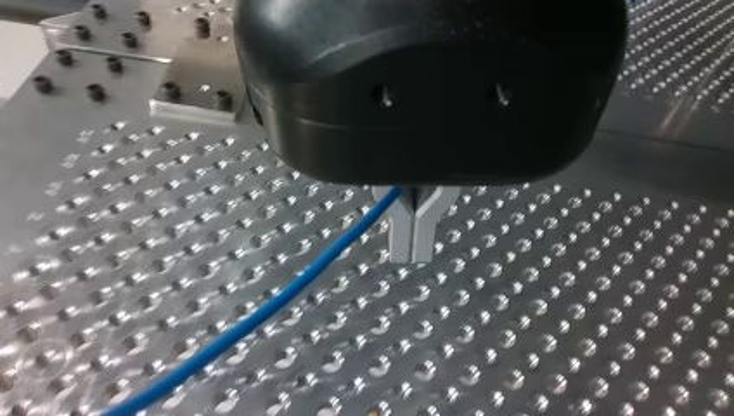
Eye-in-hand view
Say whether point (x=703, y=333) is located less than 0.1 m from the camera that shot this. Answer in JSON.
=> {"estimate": false}
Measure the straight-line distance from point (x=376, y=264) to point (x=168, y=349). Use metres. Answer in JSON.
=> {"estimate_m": 0.102}
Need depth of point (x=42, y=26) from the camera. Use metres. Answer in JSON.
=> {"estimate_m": 0.377}
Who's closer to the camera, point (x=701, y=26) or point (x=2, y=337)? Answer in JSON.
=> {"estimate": "point (x=2, y=337)"}
